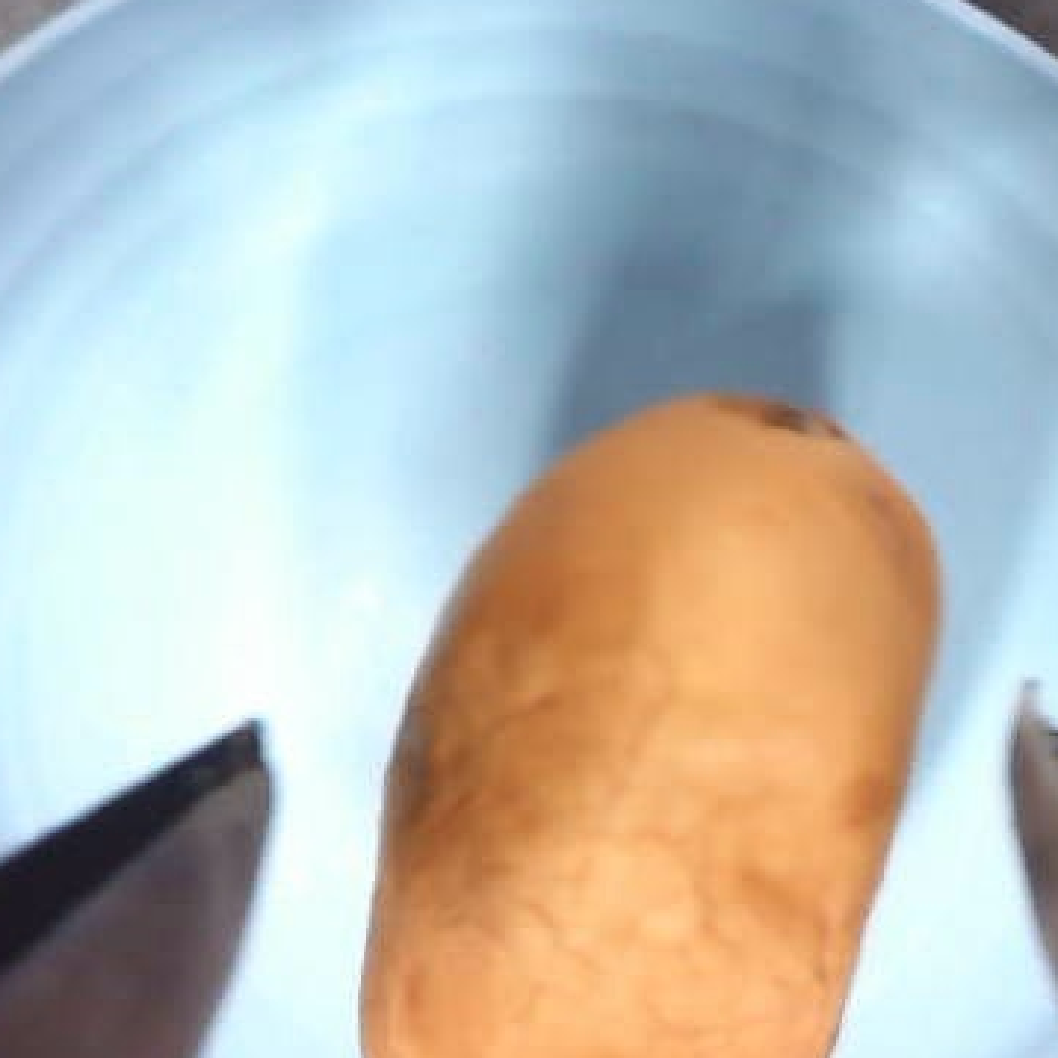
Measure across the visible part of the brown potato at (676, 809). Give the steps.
Physical size ≈ 4.9 cm
Endpoints: (403, 733), (878, 866)
Size in the image = sqrt((878 - 403)^2 + (866 - 733)^2) = 493 px
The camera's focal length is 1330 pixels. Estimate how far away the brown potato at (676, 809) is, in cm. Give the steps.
Distance = focal length * physical size / size in the image = 1330 * 4.9 / 493 = 13.2 cm
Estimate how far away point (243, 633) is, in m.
0.178
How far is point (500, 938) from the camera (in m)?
0.125
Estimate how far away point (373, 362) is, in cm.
16.9
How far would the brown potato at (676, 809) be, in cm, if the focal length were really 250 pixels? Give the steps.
Distance = focal length * physical size / size in the image = 250 * 4.9 / 493 = 2.5 cm
